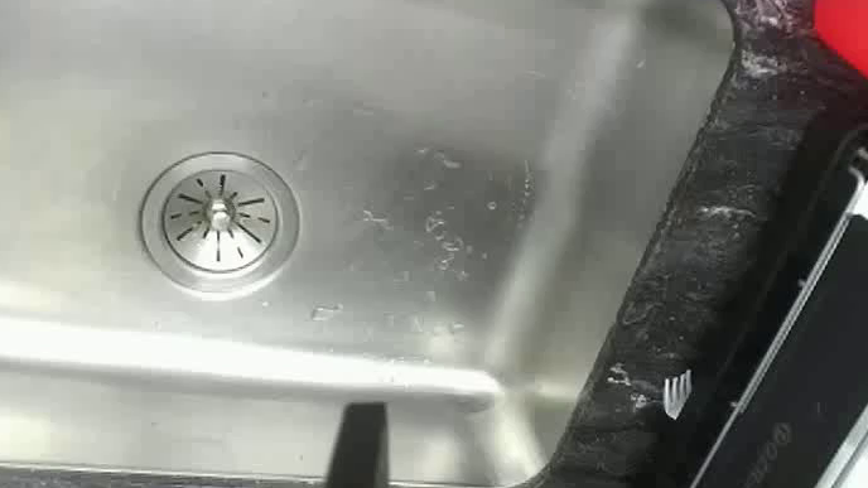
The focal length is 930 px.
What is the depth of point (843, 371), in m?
0.592
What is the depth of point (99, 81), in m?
0.624
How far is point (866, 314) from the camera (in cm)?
57.6
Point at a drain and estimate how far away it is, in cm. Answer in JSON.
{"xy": [218, 218], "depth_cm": 70.2}
